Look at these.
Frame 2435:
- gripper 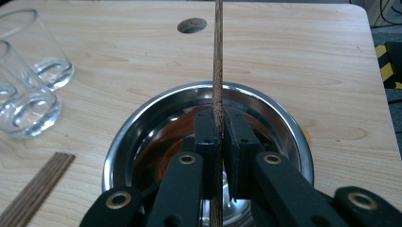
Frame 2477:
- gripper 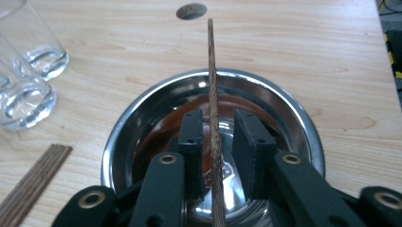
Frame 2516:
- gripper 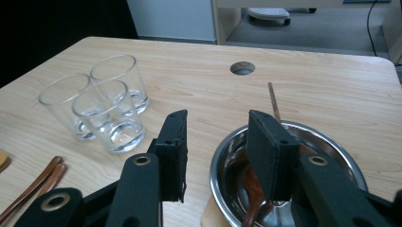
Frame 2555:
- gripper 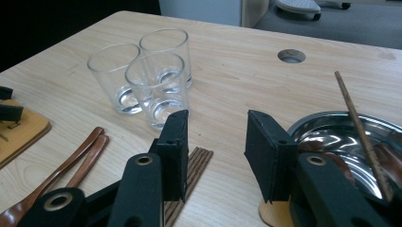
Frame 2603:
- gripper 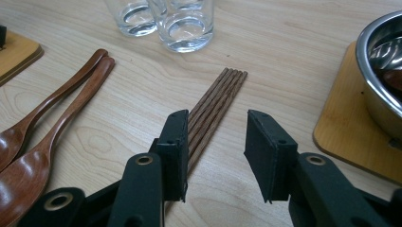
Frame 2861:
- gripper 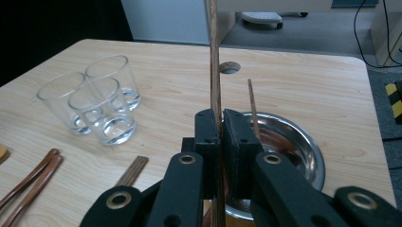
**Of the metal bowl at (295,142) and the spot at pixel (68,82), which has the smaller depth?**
The metal bowl at (295,142)

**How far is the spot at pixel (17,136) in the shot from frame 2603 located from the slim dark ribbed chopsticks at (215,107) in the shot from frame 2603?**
173 millimeters

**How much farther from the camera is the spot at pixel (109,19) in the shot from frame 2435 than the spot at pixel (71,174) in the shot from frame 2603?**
232 millimeters

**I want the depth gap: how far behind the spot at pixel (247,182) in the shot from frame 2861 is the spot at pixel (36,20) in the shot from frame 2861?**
1131 millimeters

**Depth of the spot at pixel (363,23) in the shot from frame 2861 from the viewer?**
1684 millimeters

